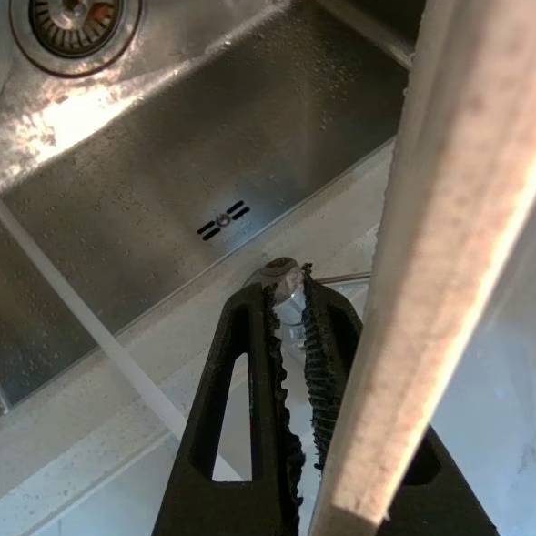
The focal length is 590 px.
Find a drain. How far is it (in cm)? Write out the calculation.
Pixel: (72, 27)
Edges: (15, 35), (133, 35)
Size in the image = 133 - 15 = 118 px
Real size ≈ 10.5 cm
Depth = focal length · real size / size in the image = 590 · 10.5 / 118 = 52.5 cm
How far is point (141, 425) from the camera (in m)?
0.554
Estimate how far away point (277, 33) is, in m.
0.587
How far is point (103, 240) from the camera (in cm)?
52.9
